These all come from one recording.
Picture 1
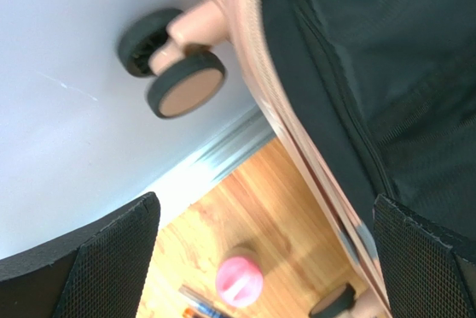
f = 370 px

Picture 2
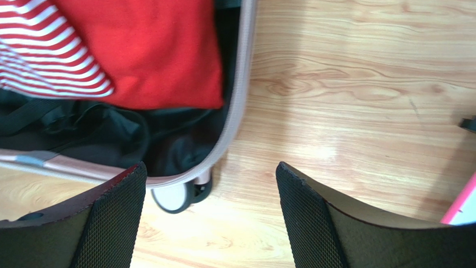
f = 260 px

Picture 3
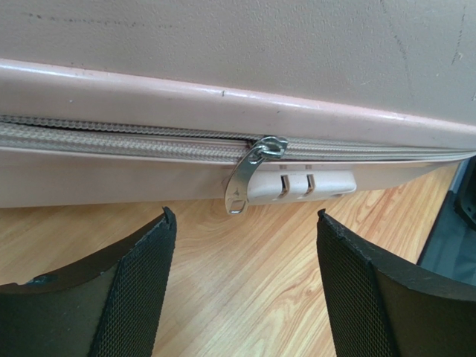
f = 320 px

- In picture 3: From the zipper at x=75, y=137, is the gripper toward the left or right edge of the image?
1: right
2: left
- 1: right
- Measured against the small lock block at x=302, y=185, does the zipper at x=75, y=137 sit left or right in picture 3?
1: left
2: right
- 1: left
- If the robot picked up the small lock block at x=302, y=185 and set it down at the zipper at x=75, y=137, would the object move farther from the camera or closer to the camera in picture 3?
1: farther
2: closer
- 2: closer
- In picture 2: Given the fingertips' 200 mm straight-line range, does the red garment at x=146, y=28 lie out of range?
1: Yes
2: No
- 2: No
